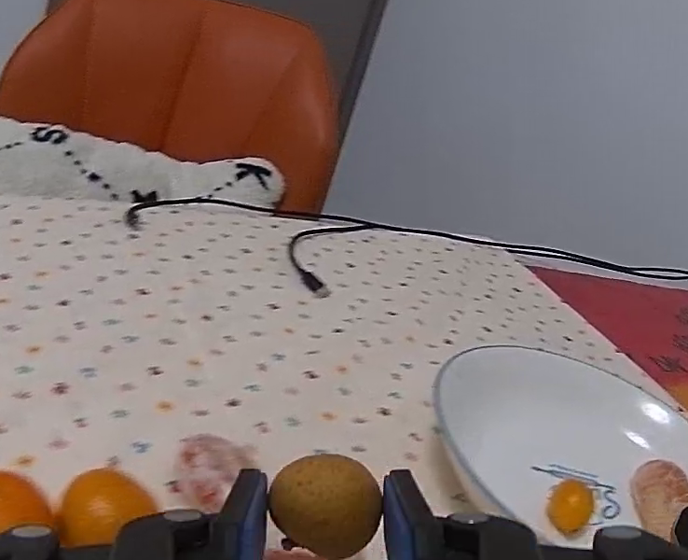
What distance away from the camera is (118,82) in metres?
0.908

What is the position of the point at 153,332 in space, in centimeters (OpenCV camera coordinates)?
(-10.8, 2.9, 38.3)

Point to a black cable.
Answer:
[309,279]

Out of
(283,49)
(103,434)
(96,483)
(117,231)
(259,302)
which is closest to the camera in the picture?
(96,483)

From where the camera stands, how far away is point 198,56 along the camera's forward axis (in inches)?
36.90

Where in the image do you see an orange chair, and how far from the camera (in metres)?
(167, 92), 0.938 metres

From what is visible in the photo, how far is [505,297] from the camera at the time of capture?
1.992 ft

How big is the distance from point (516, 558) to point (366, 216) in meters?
1.763

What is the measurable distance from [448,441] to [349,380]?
0.108 meters

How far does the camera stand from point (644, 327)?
67.6cm

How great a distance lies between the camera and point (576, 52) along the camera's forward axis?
1.245m

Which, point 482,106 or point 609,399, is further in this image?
point 482,106

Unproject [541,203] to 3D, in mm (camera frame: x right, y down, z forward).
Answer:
(384, -151, 1315)

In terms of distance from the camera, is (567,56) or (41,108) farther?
(567,56)

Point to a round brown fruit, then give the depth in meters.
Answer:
(324, 507), 0.141 meters

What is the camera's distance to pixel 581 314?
64.7 centimetres

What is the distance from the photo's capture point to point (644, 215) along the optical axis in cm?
110.4

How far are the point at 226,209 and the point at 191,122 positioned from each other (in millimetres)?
399

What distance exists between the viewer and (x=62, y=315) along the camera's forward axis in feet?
1.213

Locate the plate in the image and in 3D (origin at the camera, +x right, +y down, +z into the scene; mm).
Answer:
(524,408), at (108, 76, 401)

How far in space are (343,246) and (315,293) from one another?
0.109m
